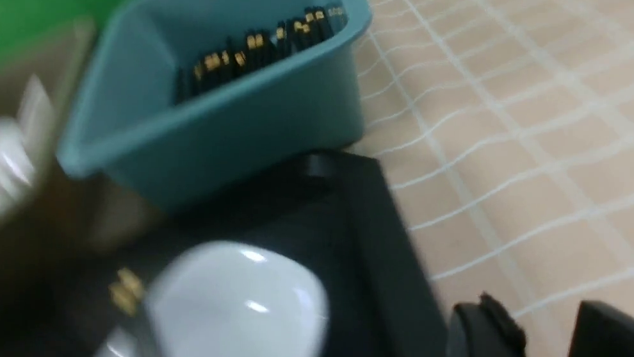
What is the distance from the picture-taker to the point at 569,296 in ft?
0.87

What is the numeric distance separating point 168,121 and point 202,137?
29 mm

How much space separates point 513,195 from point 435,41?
0.669 feet

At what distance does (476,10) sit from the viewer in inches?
19.64

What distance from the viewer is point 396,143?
0.41 metres

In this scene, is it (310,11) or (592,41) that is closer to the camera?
(592,41)

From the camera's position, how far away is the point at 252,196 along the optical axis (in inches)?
16.24

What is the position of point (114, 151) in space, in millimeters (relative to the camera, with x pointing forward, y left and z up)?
(365, 127, 17)

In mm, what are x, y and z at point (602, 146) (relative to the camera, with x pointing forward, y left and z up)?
(327, -159, 18)

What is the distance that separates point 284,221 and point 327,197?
0.109ft

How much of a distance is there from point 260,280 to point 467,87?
0.21 m

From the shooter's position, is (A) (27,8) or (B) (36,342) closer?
(B) (36,342)

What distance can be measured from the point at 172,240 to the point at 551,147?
0.26m

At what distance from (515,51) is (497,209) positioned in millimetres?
163

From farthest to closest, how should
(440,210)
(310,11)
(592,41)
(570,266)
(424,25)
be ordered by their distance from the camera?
(310,11) → (424,25) → (592,41) → (440,210) → (570,266)

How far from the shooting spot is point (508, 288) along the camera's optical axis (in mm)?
282

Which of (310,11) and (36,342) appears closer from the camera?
(36,342)

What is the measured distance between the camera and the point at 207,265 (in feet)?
1.11

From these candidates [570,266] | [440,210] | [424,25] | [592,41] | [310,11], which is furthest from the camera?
[310,11]

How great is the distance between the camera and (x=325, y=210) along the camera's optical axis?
0.38 metres

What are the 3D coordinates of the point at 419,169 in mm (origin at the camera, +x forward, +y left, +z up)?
(376, -66, 6)

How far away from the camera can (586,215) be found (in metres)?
0.30

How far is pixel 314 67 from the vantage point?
36.1 cm
